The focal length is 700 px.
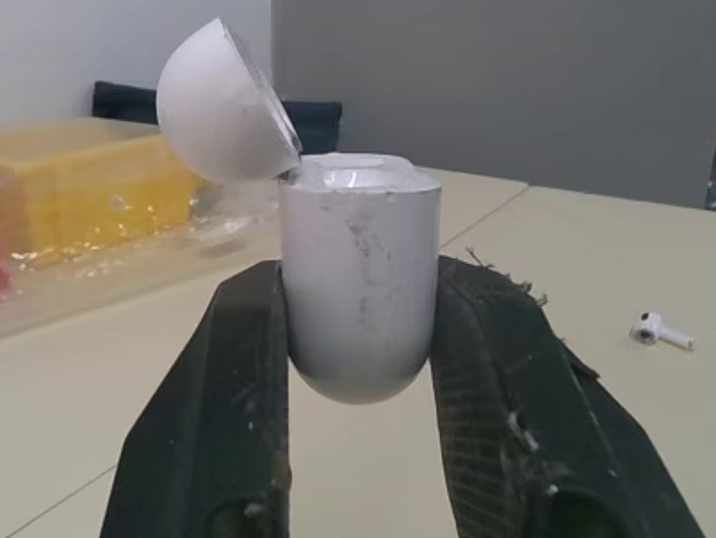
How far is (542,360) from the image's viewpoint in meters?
0.073

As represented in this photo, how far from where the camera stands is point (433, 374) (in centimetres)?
9.1

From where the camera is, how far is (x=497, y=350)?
74 mm

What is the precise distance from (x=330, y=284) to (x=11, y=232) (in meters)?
0.460

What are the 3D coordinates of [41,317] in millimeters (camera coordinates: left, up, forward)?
(193, -30, 410)

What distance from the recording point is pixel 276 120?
0.286 feet

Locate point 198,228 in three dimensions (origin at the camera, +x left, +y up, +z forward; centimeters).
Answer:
(12.9, 3.2, 55.1)

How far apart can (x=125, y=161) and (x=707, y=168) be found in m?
0.653

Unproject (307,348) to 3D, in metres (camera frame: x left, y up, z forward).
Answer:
(0.007, -0.010, 0.088)

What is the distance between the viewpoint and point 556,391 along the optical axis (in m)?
0.069

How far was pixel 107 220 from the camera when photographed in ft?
1.677

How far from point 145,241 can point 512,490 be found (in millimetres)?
497

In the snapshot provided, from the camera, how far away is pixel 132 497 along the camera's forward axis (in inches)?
2.43

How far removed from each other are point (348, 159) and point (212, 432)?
40 mm

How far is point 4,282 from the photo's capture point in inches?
17.21

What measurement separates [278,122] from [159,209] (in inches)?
19.10

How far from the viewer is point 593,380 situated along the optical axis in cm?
7.3

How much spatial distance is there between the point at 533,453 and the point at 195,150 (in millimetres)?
54
